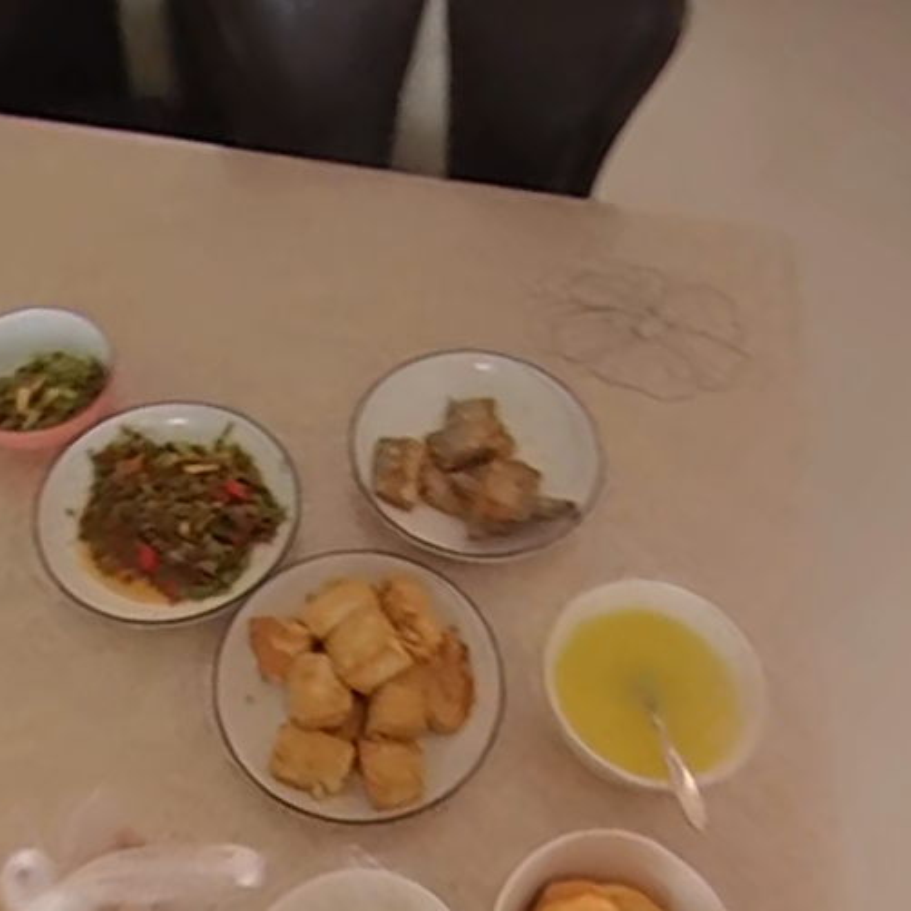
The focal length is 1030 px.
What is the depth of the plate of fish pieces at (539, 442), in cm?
75.0
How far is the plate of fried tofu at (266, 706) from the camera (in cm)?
63.7
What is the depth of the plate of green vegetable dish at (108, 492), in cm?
71.6
